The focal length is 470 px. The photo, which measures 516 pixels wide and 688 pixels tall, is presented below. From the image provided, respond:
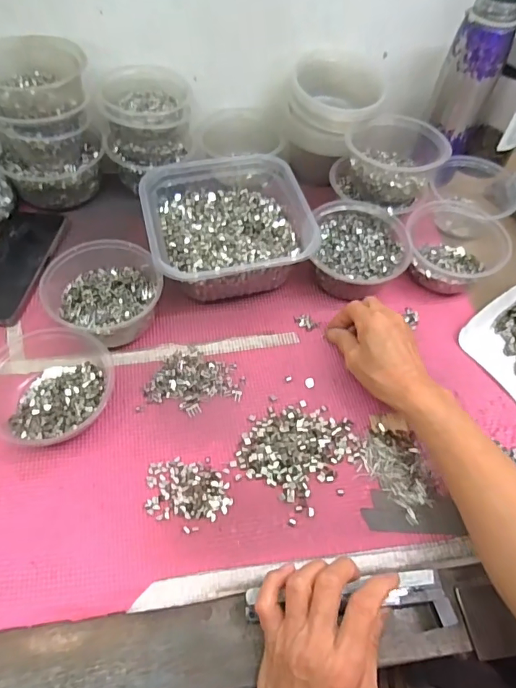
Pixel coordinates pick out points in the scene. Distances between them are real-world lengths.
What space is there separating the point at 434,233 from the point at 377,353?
25.8 cm

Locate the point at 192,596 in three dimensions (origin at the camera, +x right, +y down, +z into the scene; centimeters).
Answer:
(-5.1, 19.7, 36.4)

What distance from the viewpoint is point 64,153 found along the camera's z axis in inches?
21.53

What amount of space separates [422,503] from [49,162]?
54.2cm

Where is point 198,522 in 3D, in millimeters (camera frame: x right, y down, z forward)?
(-50, 150, 392)

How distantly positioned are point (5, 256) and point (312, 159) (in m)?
0.419

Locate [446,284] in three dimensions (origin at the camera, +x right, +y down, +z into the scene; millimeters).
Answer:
(209, -66, 518)

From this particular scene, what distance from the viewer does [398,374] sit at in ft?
1.324

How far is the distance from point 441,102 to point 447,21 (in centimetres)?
9.1

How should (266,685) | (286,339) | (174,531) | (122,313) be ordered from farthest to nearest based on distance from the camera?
(286,339) > (122,313) > (174,531) > (266,685)

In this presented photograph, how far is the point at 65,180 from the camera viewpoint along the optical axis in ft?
1.833

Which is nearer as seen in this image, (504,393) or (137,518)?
(137,518)

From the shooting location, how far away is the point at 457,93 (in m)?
0.574

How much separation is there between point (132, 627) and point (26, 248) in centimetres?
49.0

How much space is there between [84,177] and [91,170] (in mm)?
14

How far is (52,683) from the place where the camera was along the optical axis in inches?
13.35

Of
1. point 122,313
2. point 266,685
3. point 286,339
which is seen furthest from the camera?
point 286,339

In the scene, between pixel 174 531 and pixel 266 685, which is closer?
pixel 266 685

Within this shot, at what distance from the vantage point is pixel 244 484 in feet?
1.347

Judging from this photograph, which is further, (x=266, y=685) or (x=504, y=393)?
(x=504, y=393)

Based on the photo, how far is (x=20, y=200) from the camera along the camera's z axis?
0.590 m

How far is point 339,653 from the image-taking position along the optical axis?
11.98 inches

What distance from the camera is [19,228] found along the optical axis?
603 mm
